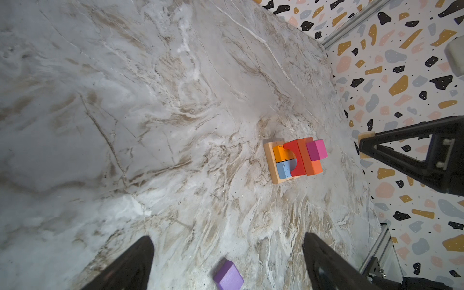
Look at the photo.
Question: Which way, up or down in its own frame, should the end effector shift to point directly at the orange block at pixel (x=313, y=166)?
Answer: down

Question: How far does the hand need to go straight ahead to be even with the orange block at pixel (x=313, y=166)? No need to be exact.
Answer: 17 cm

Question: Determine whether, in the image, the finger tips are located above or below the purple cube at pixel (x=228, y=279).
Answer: above

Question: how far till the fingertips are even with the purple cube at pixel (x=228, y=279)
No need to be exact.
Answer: 6 cm

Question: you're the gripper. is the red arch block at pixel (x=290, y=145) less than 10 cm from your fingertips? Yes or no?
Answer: no

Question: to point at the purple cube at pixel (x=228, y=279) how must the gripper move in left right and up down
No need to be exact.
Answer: left 0 cm, then down 14 cm

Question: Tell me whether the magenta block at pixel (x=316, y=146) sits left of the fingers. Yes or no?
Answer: no

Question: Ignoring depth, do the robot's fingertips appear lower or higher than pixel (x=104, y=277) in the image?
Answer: higher

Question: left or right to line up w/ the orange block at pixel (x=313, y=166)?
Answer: right

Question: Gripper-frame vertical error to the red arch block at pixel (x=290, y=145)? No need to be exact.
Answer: down 4 cm

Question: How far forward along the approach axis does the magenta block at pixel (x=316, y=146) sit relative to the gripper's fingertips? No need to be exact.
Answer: 18 cm

